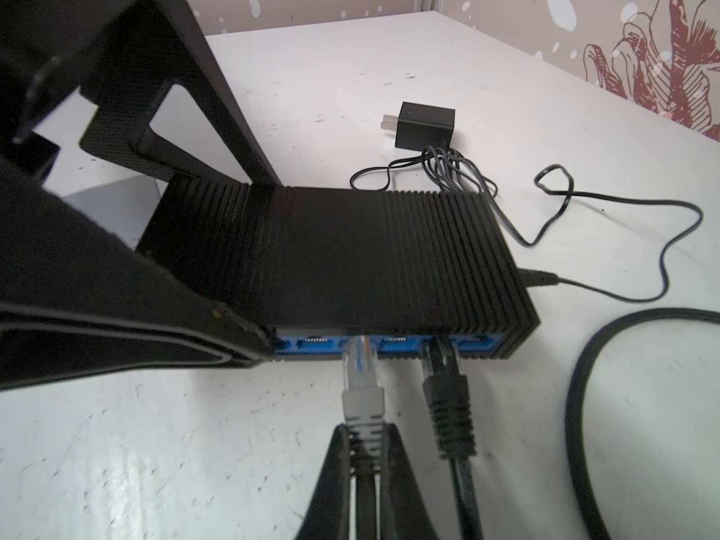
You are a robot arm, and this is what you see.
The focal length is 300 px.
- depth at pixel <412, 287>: 11 centimetres.
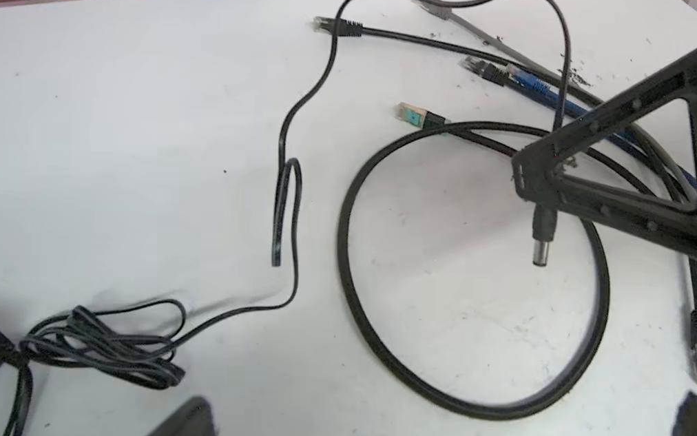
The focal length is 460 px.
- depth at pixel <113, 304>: 28 centimetres.
